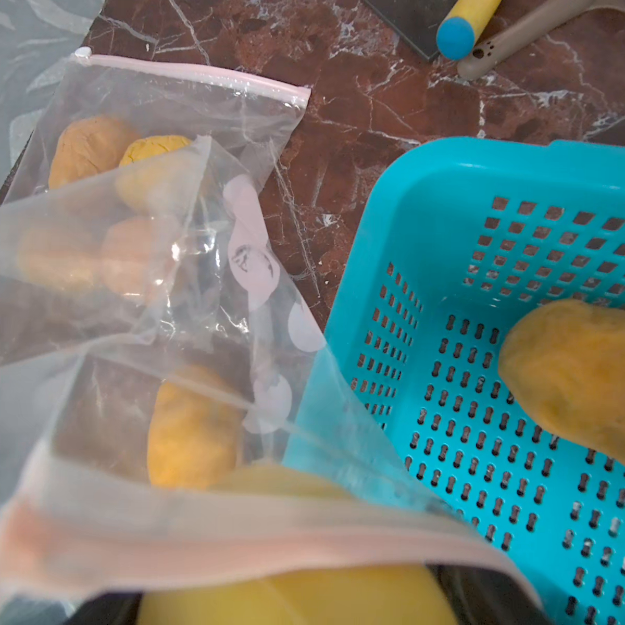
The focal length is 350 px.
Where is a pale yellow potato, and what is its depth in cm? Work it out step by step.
Position in the image: (94, 141)
Endpoints: (52, 159), (134, 130)
Size in the image = √((134 - 52)² + (159 - 130)²) = 87 px
Physical size ≈ 7.0 cm
Depth = focal length × physical size / size in the image = 350 × 7.0 / 87 = 28.2 cm
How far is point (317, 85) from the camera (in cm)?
29.7
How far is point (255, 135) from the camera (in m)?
0.299
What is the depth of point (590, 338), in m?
0.163
